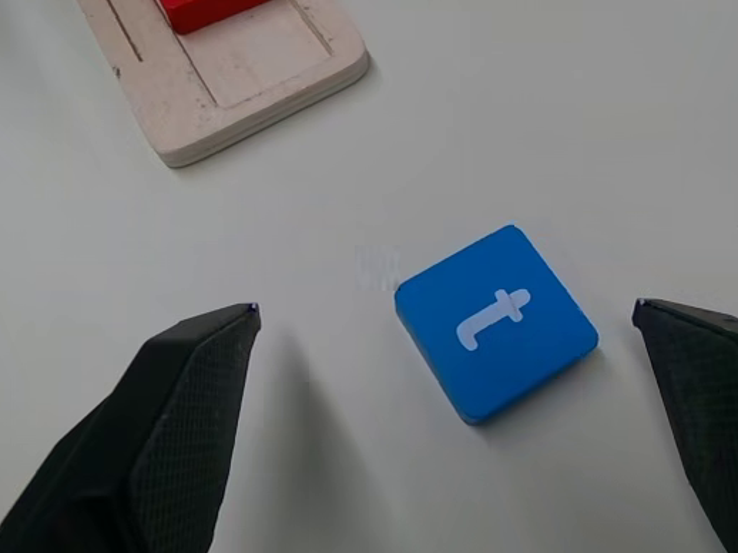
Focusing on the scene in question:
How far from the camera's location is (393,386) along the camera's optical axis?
121 millimetres

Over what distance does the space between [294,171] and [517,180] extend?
5.6 cm

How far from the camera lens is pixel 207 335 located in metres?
0.081

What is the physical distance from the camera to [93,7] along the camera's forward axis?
16.2 cm

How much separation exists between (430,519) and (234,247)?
0.076 meters

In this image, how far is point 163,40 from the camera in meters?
0.157

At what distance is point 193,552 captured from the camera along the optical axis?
2.87 inches

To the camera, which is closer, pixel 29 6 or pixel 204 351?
pixel 204 351

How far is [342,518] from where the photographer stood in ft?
0.366

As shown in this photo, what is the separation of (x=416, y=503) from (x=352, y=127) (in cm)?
9.3

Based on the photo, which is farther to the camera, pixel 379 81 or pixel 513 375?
pixel 379 81

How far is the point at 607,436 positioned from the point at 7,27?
0.198 meters

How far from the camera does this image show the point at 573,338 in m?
0.105

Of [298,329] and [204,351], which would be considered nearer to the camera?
[204,351]

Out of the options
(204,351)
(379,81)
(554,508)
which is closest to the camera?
(204,351)

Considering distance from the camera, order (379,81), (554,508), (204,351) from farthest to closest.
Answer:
(379,81), (554,508), (204,351)

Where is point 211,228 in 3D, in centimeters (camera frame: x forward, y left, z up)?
(14.0, 3.9, 1.2)

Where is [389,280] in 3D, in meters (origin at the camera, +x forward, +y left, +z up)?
(0.129, -0.005, -0.001)

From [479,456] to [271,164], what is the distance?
86 mm

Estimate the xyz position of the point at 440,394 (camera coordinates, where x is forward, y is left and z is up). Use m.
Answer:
(0.119, -0.015, -0.025)

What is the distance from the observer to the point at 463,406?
102 mm

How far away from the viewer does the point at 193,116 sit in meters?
0.146
